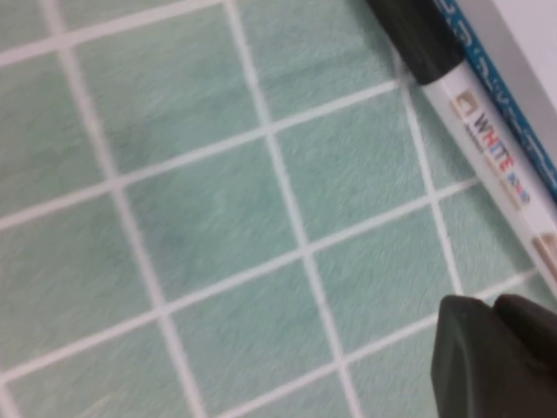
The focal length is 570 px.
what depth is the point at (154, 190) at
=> 166mm
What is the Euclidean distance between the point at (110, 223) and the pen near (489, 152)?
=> 117mm
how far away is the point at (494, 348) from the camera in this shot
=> 89mm
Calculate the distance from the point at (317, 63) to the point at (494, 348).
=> 112mm
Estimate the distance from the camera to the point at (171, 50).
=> 164mm
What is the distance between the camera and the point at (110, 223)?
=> 163mm
